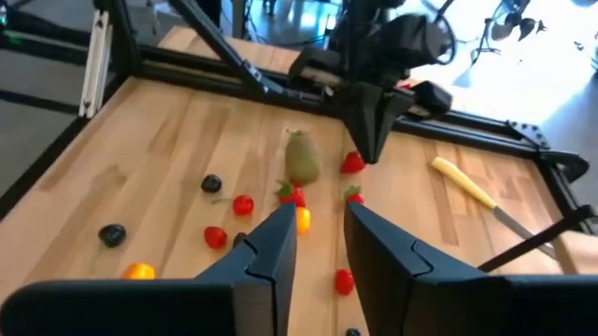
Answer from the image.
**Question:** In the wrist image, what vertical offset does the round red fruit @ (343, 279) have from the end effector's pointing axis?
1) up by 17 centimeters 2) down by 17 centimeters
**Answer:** 2

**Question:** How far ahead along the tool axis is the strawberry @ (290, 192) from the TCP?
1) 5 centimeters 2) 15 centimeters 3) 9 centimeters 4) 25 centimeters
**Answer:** 4

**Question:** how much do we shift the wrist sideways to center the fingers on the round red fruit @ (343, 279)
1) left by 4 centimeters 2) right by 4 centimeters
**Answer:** 2

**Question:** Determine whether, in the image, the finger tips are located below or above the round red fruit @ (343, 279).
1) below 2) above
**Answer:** 2

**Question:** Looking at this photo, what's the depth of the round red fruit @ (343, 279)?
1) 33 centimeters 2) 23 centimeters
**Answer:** 1

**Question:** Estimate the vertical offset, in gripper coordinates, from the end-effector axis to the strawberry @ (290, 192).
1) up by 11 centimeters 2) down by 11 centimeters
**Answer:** 2

